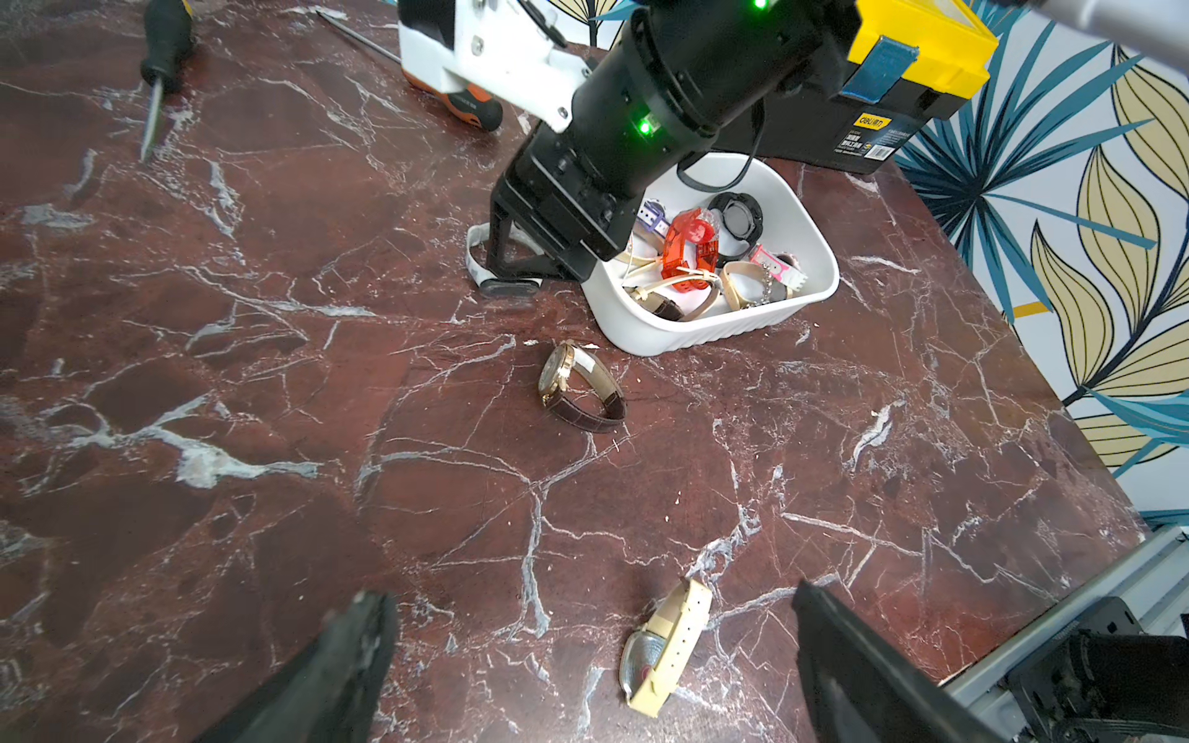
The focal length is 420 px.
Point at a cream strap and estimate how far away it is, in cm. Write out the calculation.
Position in the image: (679, 620)
Opposite edges: (635, 709), (696, 581)
Size in pixels = √((696 − 635)² + (709 − 581)²) = 142 px
Actual size ≈ 7.6 cm
Depth = focal length × actual size / size in pixels = 420 × 7.6 / 142 = 22.5 cm
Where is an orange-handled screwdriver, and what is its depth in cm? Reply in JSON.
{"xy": [472, 104], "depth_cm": 38.3}
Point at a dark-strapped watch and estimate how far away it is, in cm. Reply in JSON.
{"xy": [571, 357], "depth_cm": 28.7}
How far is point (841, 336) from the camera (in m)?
0.454
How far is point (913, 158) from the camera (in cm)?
71.6
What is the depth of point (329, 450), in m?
0.249
